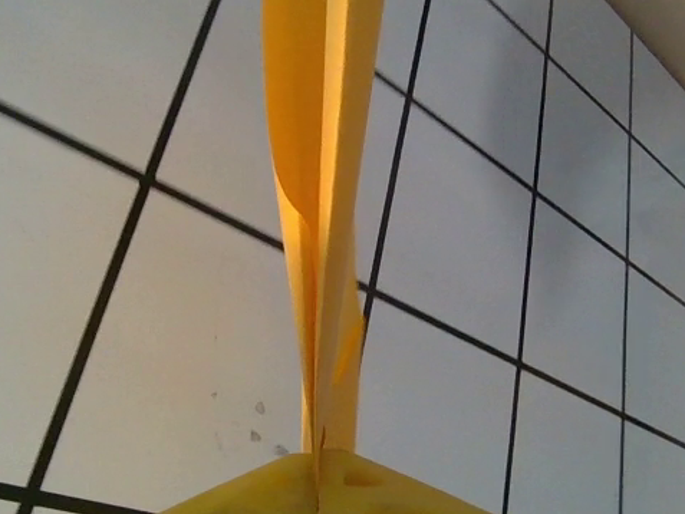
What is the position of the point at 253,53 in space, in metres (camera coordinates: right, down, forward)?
(-0.035, -0.079, 0.222)

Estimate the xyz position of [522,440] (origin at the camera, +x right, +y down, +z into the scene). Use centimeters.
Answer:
(8.6, 8.9, 27.7)

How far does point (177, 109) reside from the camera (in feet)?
0.64

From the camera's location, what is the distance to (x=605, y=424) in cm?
32.5

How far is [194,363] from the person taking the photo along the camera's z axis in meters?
0.18

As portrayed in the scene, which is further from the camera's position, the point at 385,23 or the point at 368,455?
the point at 385,23

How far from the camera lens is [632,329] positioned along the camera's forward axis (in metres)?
0.36

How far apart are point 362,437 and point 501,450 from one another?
0.09m

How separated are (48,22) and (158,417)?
0.13 metres

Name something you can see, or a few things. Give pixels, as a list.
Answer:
- folded yellow-orange paper [319, 213]

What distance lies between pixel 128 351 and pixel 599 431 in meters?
0.27

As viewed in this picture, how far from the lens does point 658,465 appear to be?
352mm

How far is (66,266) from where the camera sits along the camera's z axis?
16.2cm

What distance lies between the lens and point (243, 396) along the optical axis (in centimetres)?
18.9

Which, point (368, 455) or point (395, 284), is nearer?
point (368, 455)

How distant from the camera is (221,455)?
7.09 inches

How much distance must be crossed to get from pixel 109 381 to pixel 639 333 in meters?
0.33

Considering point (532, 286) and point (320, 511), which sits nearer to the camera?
point (320, 511)
